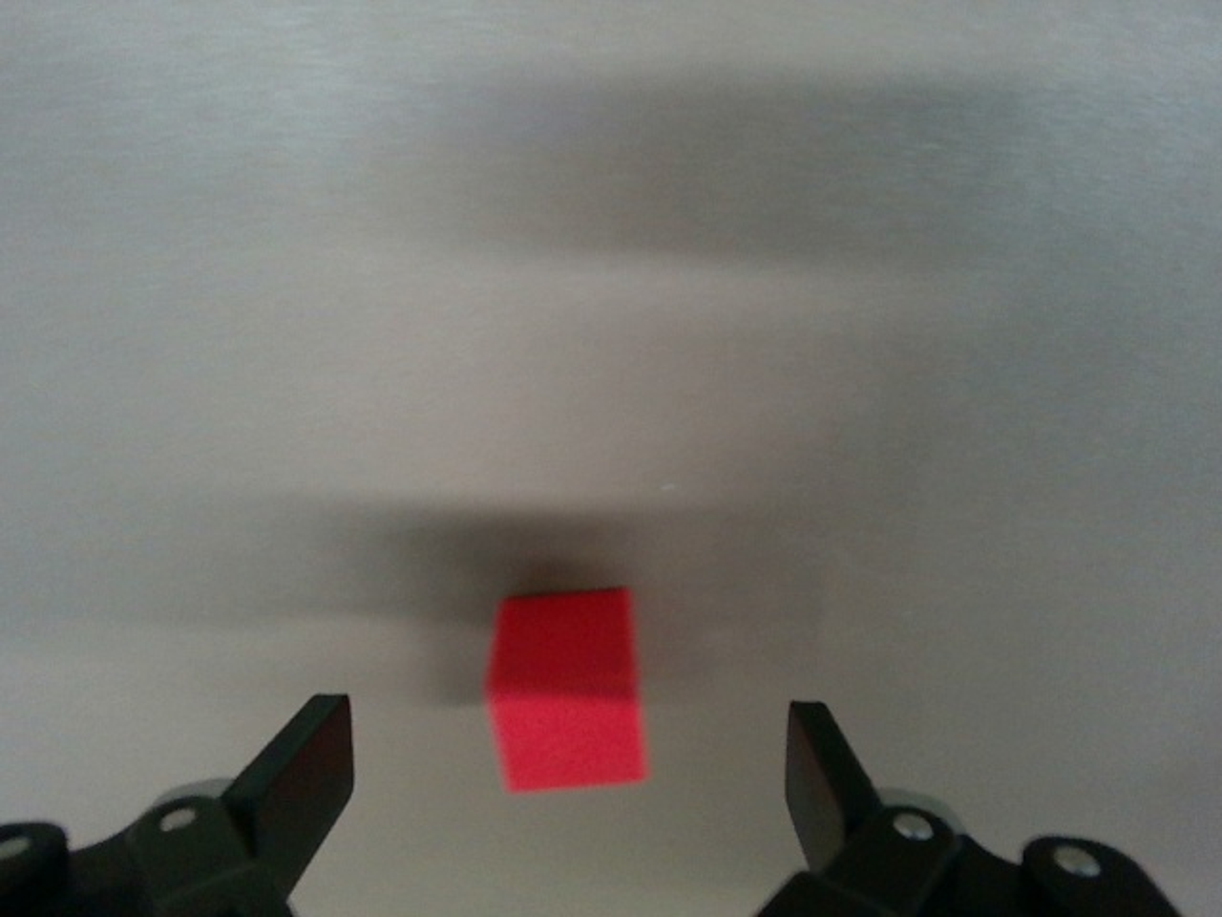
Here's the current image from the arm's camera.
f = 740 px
- the red cube at (566, 688) width: 3.4 centimeters.
- distance from camera to the red cube at (566, 688): 16.5 centimeters.
